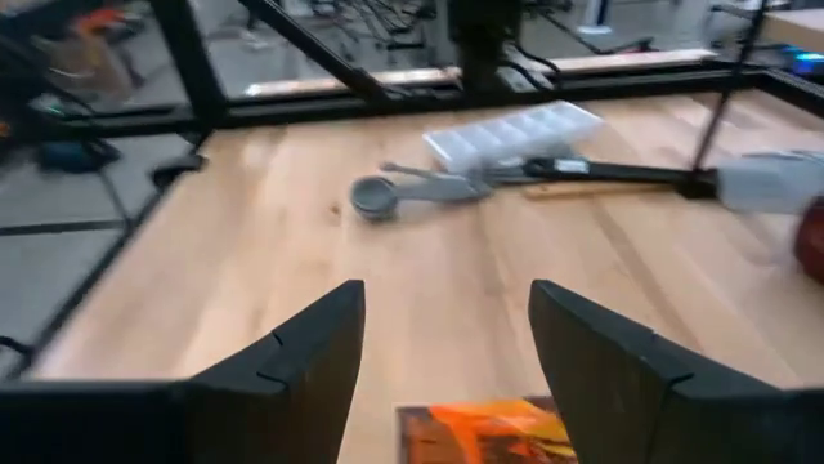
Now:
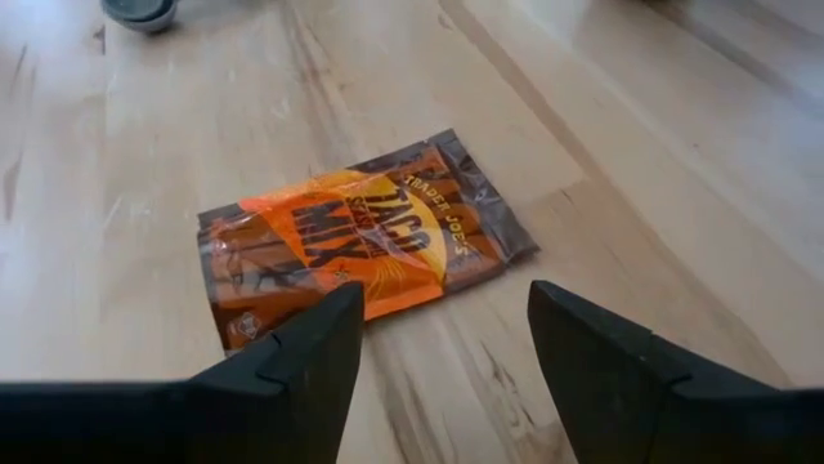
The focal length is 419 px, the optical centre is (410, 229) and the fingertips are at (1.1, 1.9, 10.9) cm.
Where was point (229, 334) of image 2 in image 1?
out of view
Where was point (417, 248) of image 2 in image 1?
out of view
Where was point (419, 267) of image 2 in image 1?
out of view
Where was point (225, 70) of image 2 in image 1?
[424, 264]
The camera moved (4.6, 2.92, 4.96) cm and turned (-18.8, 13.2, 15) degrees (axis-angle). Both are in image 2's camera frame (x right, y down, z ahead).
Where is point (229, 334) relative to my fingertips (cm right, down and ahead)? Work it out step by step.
Match in image 1: out of view, so can't triangulate
Depth ≈ 14.7 cm
Right of the camera = (x - centre x) · depth / focal length = (229 - 410) · 14.7 / 419 = -6.4 cm
Down from the camera = (y - centre y) · depth / focal length = (334 - 229) · 14.7 / 419 = 3.7 cm
Offset = (right, down, depth) - fingertips = (-6.4, 3.7, 14.7) - (1.1, 1.9, 10.9) = (-7.5, 1.8, 3.8) cm
Between the fingers? no
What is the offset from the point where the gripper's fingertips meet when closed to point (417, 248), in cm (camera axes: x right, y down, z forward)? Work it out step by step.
Match in image 1: out of view, so can't triangulate
Depth ≈ 17.0 cm
Right of the camera = (x - centre x) · depth / focal length = (417 - 410) · 17.0 / 419 = 0.3 cm
Down from the camera = (y - centre y) · depth / focal length = (248 - 229) · 17.0 / 419 = 0.8 cm
Offset = (right, down, depth) - fingertips = (0.3, 0.8, 17.0) - (1.1, 1.9, 10.9) = (-0.8, -1.1, 6.1) cm
Between the fingers? no
